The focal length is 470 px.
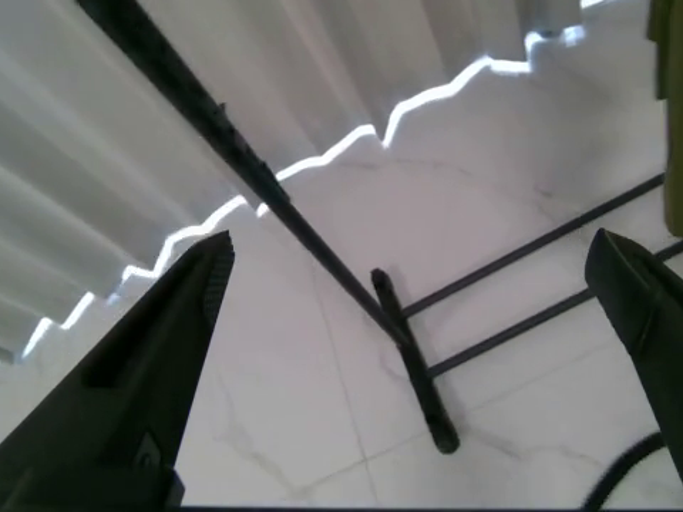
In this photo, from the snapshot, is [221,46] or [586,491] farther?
[221,46]

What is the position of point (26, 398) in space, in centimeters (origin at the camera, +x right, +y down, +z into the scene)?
(-88.2, 40.2, 134.3)

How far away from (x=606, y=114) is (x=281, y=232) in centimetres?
84.3

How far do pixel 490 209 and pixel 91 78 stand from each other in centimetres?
93.2

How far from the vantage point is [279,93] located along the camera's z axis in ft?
4.005

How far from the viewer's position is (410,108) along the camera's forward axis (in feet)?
4.296

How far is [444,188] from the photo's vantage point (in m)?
1.091

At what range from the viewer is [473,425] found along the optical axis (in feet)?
2.531

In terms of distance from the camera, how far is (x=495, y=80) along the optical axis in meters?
1.223

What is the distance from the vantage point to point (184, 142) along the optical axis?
1211 mm

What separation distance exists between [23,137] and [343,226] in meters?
0.773

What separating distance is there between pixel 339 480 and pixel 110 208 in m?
0.952

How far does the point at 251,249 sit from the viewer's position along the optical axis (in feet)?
4.189

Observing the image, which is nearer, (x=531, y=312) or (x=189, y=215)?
(x=531, y=312)

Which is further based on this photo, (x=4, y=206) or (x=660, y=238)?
(x=4, y=206)

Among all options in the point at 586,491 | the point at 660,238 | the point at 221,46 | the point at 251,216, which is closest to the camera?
the point at 586,491

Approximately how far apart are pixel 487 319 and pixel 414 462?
0.950 feet

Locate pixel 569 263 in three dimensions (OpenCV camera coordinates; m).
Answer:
(0.431, 0.015, 0.841)

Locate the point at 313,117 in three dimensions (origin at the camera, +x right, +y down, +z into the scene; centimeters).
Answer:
(-7.3, -38.3, 128.6)

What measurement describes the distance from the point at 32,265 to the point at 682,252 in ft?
5.059

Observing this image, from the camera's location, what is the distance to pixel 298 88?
1220 millimetres

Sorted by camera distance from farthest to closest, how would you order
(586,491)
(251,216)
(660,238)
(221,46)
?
(251,216) → (221,46) → (660,238) → (586,491)

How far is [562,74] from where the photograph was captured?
44.22 inches
